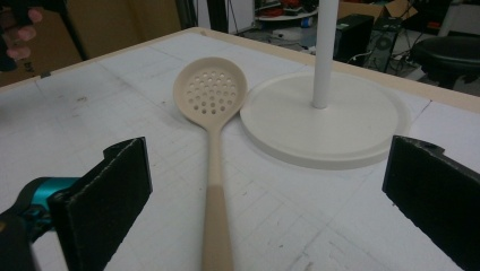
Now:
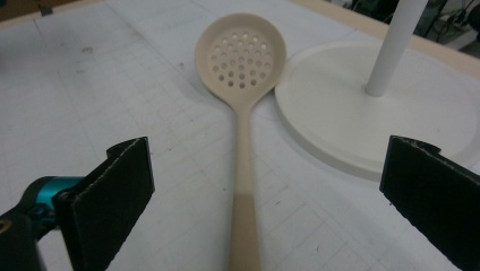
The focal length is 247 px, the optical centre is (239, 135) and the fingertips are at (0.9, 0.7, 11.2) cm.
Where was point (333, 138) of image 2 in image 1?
[288, 141]
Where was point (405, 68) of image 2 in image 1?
[344, 87]
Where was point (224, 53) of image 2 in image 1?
[197, 88]
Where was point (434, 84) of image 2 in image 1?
[366, 96]
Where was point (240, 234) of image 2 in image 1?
[212, 216]
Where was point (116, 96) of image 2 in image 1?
[107, 131]
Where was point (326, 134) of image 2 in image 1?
[282, 139]
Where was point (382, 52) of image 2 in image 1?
[316, 75]
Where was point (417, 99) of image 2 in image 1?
[353, 108]
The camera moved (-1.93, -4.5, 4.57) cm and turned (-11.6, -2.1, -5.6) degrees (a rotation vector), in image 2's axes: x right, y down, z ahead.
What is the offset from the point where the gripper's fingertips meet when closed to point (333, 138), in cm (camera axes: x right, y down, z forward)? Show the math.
Match in image 1: (288, 141)
Lens distortion: small
Corrected for the turn = (288, 141) rotated by (11.6, 2.1, 5.6) degrees = (300, 96)
Shift in y = 96 - 138 = -42 px
Pixels from centre = 96 - 135 = -39 px
Depth = (focal length * move down - pixels from centre * move ahead) / shift = (247 * (-4.5) - (-39) * 4.57) / (-42) = (-1111.5 - (-178.23)) / (-42) = -933.27 / (-42) = 22.2 cm
Right of the camera = (x - centre x) * depth / focal length = (333 - 239) * 22.2 / 247 = 8.4 cm
Down from the camera = (y - centre y) * depth / focal length = (138 - 135) * 22.2 / 247 = 0.3 cm
Offset = (right, down, depth) - fingertips = (8.4, 0.3, 22.2) - (0.9, 0.7, 11.2) = (7.5, -0.4, 11.0) cm
Between the fingers? no
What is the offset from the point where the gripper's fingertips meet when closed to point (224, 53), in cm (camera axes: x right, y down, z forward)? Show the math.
Match in image 1: (197, 88)
Lens distortion: small
Corrected for the turn = (197, 88) rotated by (11.6, 2.1, 5.6) degrees = (212, 30)
Shift in y = 30 - 53 = -23 px
Pixels from centre = 30 - 135 = -105 px
Depth = (focal length * move down - pixels from centre * move ahead) / shift = (247 * (-4.5) - (-105) * 4.57) / (-23) = (-1111.5 - (-479.85)) / (-23) = -631.65 / (-23) = 27.5 cm
Right of the camera = (x - centre x) * depth / focal length = (224 - 239) * 27.5 / 247 = -1.7 cm
Down from the camera = (y - centre y) * depth / focal length = (53 - 135) * 27.5 / 247 = -9.1 cm
Offset = (right, down, depth) - fingertips = (-1.7, -9.1, 27.5) - (0.9, 0.7, 11.2) = (-2.6, -9.8, 16.3) cm
Between the fingers? no
